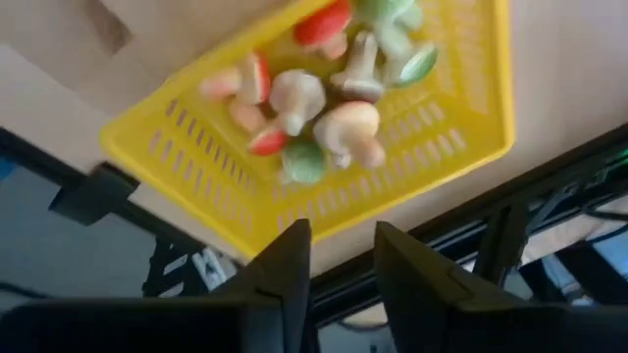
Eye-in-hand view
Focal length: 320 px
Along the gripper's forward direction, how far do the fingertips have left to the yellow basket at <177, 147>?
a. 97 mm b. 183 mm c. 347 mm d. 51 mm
d.
